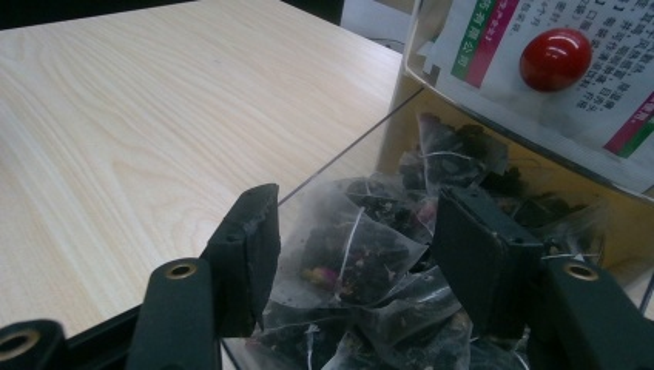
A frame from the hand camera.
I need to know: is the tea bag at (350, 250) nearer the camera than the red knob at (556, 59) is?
no

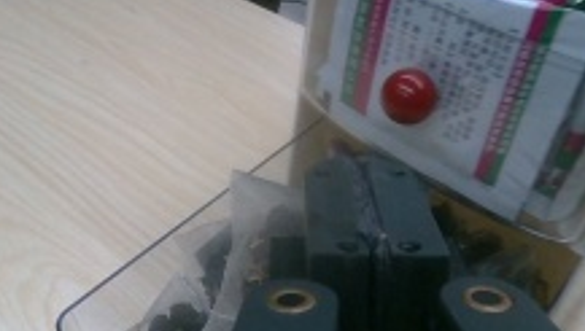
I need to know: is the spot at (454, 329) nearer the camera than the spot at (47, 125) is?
yes

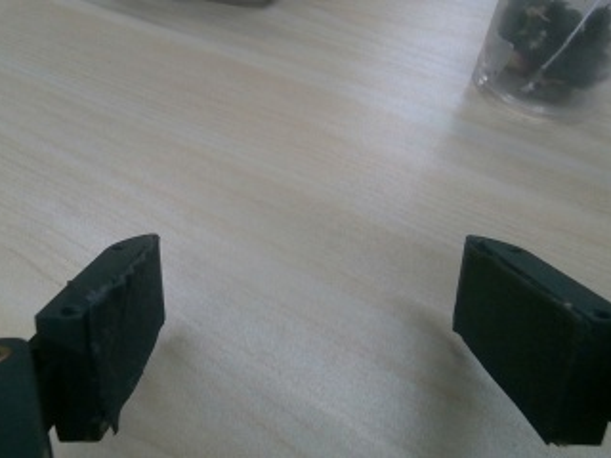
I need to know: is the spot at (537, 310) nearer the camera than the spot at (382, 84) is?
yes

